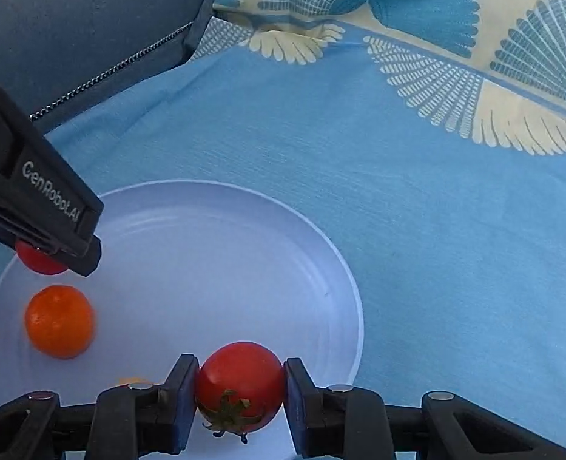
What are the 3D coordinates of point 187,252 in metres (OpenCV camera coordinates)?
(-0.055, 0.013, 0.258)

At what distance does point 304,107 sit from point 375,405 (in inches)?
13.33

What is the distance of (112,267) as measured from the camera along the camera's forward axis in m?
0.248

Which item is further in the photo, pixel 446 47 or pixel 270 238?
pixel 446 47

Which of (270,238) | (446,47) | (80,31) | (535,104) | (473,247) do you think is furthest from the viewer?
(446,47)

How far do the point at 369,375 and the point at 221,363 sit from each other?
4.79 inches

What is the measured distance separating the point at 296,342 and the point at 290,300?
2.6 centimetres

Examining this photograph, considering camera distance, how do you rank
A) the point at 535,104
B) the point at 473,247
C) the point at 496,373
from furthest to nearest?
the point at 535,104 > the point at 473,247 > the point at 496,373

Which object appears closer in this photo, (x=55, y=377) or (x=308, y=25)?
(x=55, y=377)

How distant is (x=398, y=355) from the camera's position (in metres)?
0.229

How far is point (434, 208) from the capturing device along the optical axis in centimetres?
31.3

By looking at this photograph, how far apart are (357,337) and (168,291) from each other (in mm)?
104

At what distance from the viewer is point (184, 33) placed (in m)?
0.485

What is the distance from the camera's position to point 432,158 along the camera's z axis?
1.167 feet

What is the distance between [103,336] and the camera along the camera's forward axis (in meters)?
0.217

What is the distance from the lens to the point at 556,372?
0.722 ft

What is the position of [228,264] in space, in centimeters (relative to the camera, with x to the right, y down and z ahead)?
(-3.1, 2.0, 25.4)

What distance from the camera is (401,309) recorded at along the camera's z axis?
0.824ft

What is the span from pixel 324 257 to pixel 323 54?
0.983 ft

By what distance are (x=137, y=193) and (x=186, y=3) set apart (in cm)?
30.7

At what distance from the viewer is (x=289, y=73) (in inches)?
17.19

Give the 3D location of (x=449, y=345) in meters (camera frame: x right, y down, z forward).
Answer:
(0.093, 0.062, 0.234)

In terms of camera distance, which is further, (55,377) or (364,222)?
(364,222)
